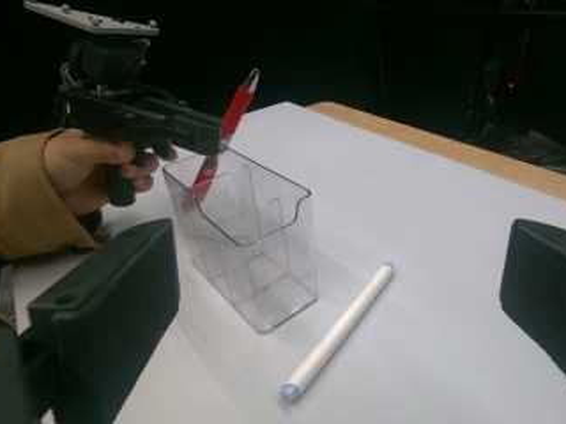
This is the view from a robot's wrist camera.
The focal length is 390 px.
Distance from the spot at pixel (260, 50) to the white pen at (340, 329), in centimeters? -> Looks like 125.0 cm.
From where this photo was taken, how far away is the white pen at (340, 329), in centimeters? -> It's 27.8 cm away.
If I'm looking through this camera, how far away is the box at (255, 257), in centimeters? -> 25.3 cm.
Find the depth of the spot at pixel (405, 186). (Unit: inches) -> 18.1 in.
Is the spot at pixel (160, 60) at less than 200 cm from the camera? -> Yes
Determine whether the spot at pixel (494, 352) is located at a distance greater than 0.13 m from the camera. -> Yes
